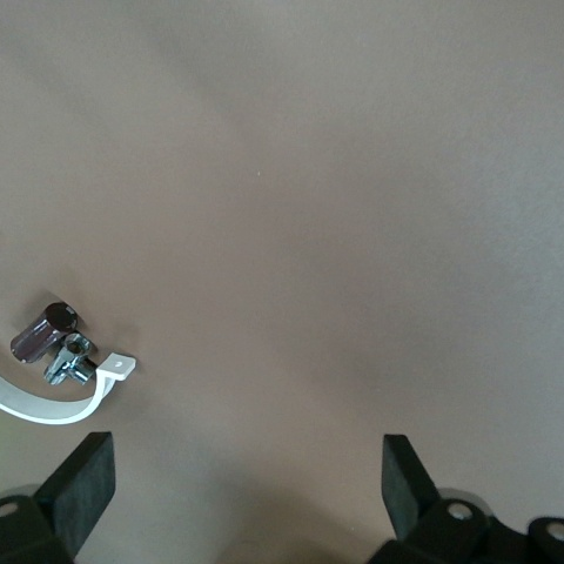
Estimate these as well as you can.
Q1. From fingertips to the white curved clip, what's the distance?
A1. around 37.9 centimetres

